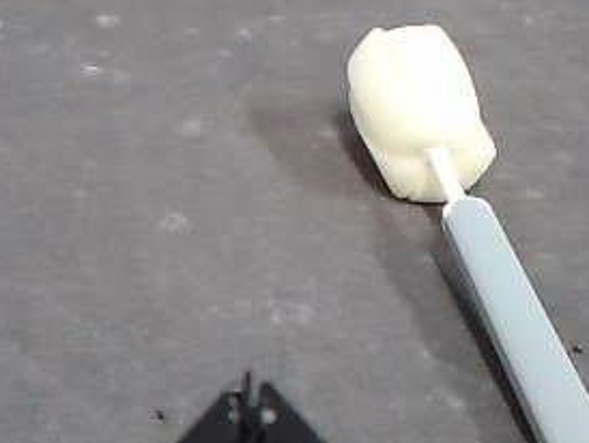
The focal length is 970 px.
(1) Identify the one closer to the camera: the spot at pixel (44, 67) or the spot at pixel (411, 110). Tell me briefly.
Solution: It's the spot at pixel (411, 110).
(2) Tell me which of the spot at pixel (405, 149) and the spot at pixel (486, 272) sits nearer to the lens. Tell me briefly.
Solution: Closer: the spot at pixel (486, 272)
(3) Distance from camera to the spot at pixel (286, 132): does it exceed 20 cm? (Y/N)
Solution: Y.
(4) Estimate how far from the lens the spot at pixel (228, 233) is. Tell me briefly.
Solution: 39.0 cm, roughly.
